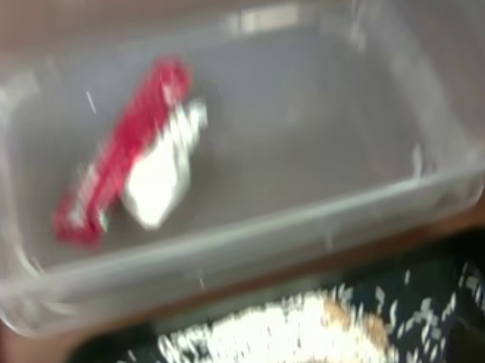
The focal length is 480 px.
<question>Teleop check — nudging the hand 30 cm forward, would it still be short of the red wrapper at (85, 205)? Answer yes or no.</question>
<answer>No.</answer>
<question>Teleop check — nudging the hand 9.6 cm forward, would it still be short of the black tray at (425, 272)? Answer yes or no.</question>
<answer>Yes.</answer>
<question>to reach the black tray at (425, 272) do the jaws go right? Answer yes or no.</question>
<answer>Yes.</answer>
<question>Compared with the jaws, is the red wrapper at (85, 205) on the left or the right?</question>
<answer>left</answer>
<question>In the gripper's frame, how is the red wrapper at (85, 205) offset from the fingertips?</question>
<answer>7.0 cm left, 5.6 cm down, 15.5 cm forward.</answer>
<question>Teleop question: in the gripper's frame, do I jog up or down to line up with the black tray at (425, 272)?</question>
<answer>Down.</answer>
